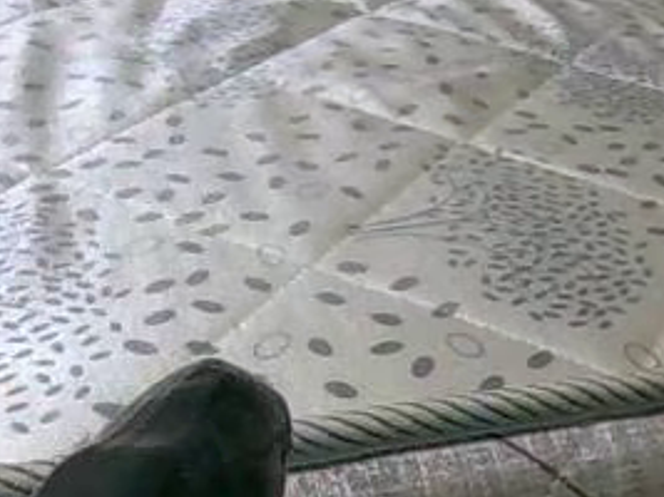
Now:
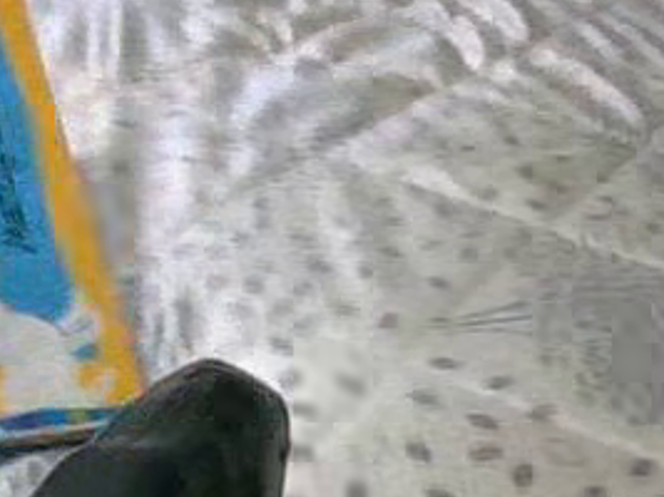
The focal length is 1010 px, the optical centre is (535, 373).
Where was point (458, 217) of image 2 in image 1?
[375, 131]
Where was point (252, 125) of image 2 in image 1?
[170, 47]
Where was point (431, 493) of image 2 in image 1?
[331, 384]
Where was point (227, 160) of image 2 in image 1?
[143, 80]
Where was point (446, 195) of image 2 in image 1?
[364, 111]
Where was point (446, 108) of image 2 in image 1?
[369, 29]
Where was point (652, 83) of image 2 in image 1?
[580, 5]
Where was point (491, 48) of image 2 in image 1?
out of view
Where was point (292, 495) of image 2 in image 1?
hidden
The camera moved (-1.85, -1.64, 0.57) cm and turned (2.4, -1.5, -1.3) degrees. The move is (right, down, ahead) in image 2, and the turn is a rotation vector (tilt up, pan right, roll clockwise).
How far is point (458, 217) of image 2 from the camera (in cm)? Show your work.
Same point in image 1: (375, 131)
Lens distortion: small
Corrected for the turn = (375, 131) rotated by (-2.4, 1.5, 1.3) degrees = (408, 173)
Parallax in x = 408 - 458 = -50 px
Pixels from centre = 408 - 535 = -127 px
Depth = (focal length * move right - pixels from centre * move ahead) / parallax = (1010 * (-1.85) - (-127) * 0.57) / (-50) = (-1868.5 - (-72.39)) / (-50) = -1796.11 / (-50) = 35.9 cm
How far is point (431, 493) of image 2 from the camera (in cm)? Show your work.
Same point in image 1: (331, 384)
Lens distortion: small
Corrected for the turn = (331, 384) rotated by (-2.4, 1.5, 1.3) degrees = (357, 422)
Parallax in x = 357 - 431 = -74 px
Pixels from centre = 357 - 535 = -178 px
Depth = (focal length * move right - pixels from centre * move ahead) / parallax = (1010 * (-1.85) - (-178) * 0.57) / (-74) = (-1868.5 - (-101.46)) / (-74) = -1767.04 / (-74) = 23.9 cm
